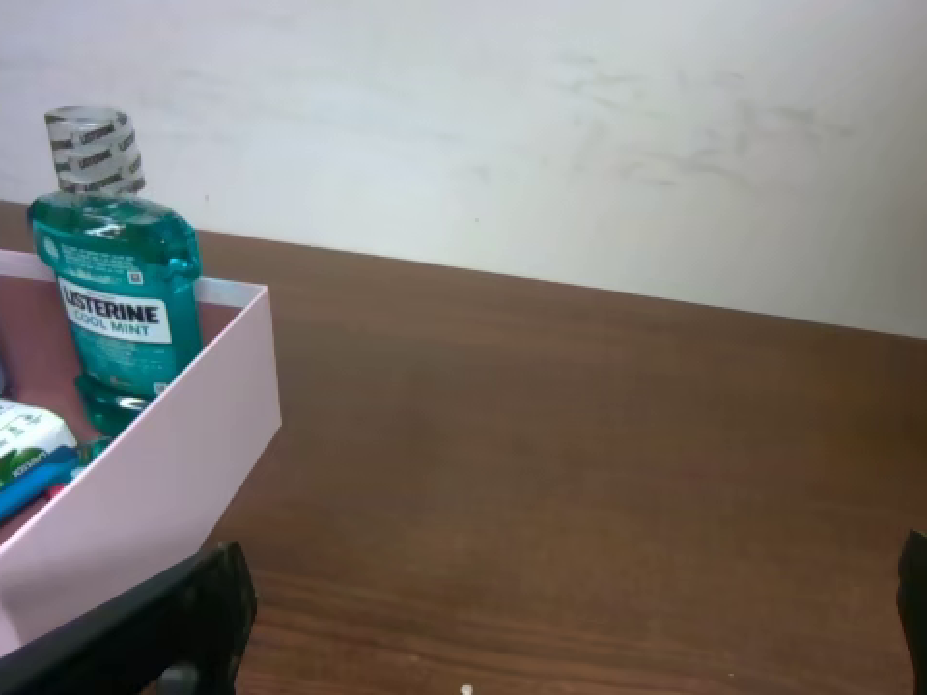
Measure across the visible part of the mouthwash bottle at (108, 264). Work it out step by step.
Physical size ≈ 6.5 cm
Opposite edges: (59, 279), (196, 238)
Size in the image = sqrt((196 - 59)^2 + (279 - 238)^2) = 143 px
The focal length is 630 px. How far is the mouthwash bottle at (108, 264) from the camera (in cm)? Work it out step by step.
Distance from the camera = focal length * physical size / size in the image = 630 * 6.5 / 143 = 28.6 cm
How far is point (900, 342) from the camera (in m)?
0.622
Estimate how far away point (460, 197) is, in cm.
59.5
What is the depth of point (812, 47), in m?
0.513
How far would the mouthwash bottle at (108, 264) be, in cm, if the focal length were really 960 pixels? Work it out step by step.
Distance from the camera = focal length * physical size / size in the image = 960 * 6.5 / 143 = 43.6 cm
